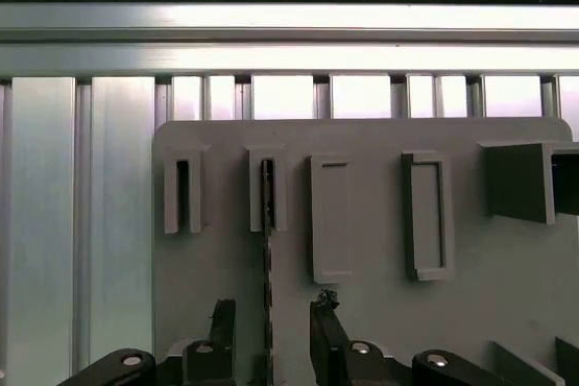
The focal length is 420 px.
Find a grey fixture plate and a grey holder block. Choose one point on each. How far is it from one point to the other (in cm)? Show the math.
Grey fixture plate: pixel (509, 292), depth: about 19.9 cm
Grey holder block: pixel (532, 177), depth: about 16.9 cm
Difference across the image: about 5.9 cm
Depth difference = 19.9 - 16.9 = 3.0 cm
Straight-line distance = sqrt(difference across the image^2 + depth difference^2) = sqrt(5.9^2 + 3.0^2) = 6.6 cm
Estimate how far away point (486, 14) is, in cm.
21.2
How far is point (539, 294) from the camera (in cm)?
19.9
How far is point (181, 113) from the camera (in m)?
0.204
